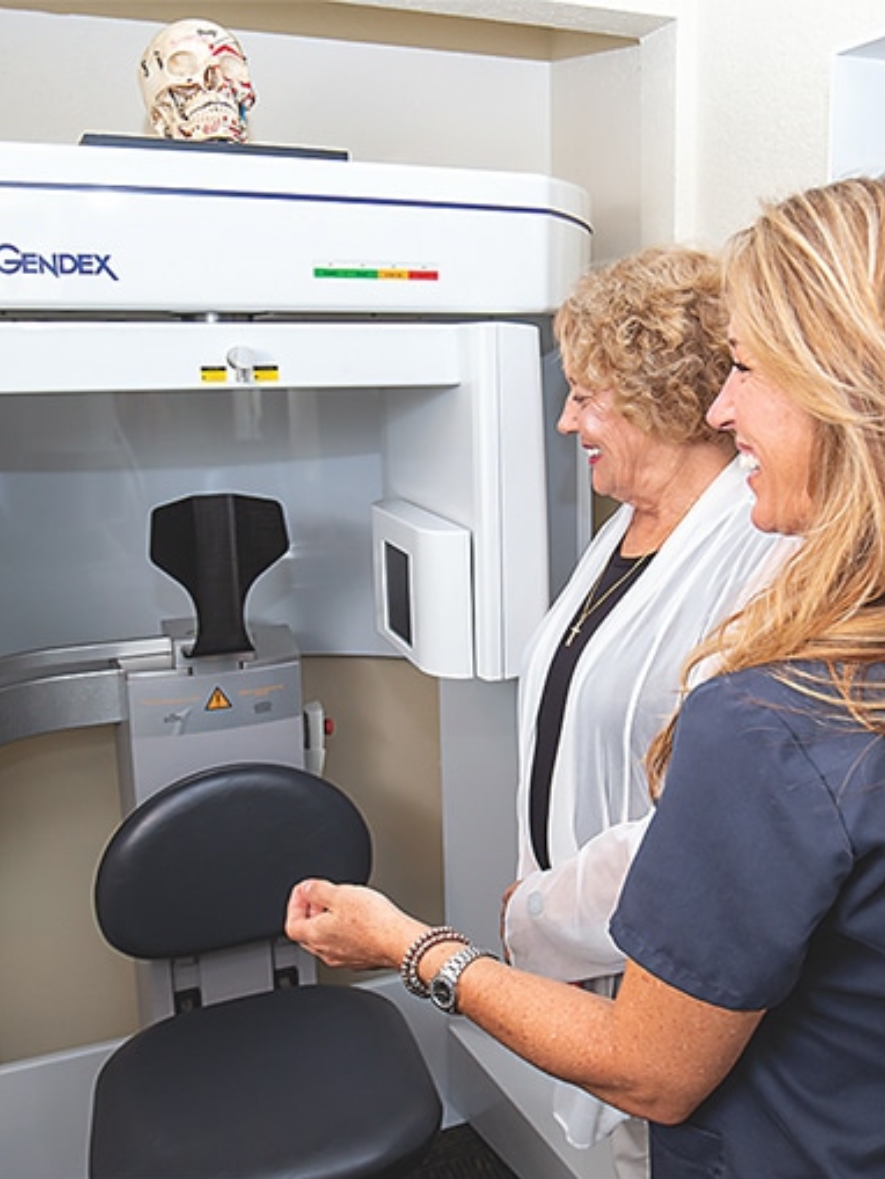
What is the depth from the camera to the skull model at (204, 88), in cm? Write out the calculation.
Edge pixels: (197, 18), (197, 141)
Physical size across the view ~ 15.2 cm
Size in the image = 141 - 18 = 123 px
Focal length ~ 1190 px
Distance = focal length * physical size / size in the image = 1190 * 15.2 / 123 = 147.1 cm
